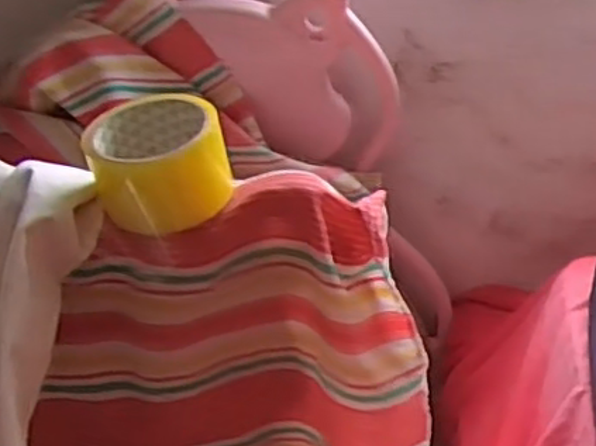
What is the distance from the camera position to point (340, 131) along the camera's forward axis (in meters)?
1.050

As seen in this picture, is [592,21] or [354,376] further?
[592,21]

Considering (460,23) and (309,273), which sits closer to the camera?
(309,273)

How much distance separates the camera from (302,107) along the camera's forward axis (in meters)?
1.035

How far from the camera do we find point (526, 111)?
1078 millimetres

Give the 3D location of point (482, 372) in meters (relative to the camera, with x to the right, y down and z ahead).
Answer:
(0.234, 0.189, 1.041)

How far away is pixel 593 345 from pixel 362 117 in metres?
0.391

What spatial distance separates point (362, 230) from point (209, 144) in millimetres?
127

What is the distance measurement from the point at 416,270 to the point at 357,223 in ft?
1.825

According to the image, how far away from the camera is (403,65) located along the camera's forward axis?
1029 millimetres

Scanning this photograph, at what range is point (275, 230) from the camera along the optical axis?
0.606 metres

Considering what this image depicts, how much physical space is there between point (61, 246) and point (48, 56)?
0.423 metres

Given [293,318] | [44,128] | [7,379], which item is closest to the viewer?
[7,379]

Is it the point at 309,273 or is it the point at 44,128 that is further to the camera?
the point at 44,128

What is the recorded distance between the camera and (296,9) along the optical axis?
964 millimetres

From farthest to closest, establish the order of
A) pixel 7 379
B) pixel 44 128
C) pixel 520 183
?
pixel 520 183 → pixel 44 128 → pixel 7 379

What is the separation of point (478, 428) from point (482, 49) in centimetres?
46.2

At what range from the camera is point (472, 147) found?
110.4 centimetres

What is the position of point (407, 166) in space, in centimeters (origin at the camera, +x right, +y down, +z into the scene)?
(14.7, -7.5, 112.4)

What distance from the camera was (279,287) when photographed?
62.8 centimetres

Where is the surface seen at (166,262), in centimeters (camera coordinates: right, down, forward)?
(-8.7, 2.7, 57.8)

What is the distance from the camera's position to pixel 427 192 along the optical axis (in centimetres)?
115.2

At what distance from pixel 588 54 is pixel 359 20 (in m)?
0.297
